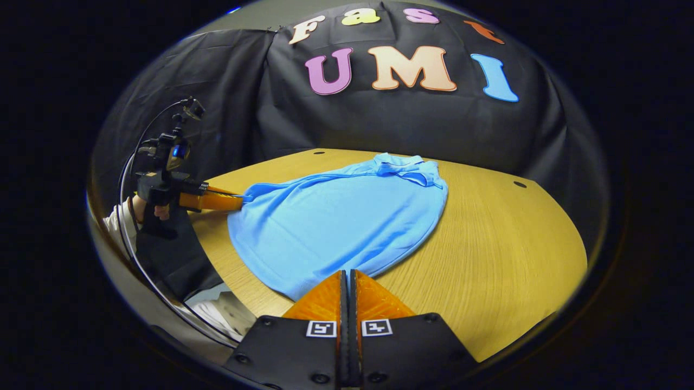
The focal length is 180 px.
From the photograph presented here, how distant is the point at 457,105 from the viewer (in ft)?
1.619

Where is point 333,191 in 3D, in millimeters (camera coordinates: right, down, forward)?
(-27, -18, 344)

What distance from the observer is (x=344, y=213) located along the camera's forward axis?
0.270 meters

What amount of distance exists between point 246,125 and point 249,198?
818 mm

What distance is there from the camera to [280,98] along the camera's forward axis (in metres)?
0.829

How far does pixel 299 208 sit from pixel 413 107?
65.6cm

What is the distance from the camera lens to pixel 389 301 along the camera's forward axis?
0.292 feet

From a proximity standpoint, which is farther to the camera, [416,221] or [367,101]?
[367,101]

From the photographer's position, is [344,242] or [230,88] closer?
[344,242]

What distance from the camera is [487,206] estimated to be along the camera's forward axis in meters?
0.266

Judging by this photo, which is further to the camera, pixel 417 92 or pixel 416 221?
pixel 417 92

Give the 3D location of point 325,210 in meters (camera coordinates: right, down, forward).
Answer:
(-0.034, 0.021, 0.277)

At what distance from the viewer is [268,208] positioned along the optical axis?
278 mm

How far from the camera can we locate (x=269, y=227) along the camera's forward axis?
23.9 cm

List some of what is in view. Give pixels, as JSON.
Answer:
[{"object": "pale cuff", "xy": [113, 222]}]

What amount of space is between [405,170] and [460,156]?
1.210 feet

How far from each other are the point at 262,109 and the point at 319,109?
0.396 metres

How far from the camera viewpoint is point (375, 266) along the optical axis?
16.6 cm
